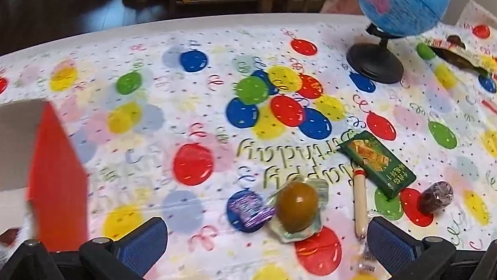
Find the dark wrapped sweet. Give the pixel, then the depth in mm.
<437, 197>, 296 mm

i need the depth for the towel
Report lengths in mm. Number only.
Can't see any towel

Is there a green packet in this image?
Yes

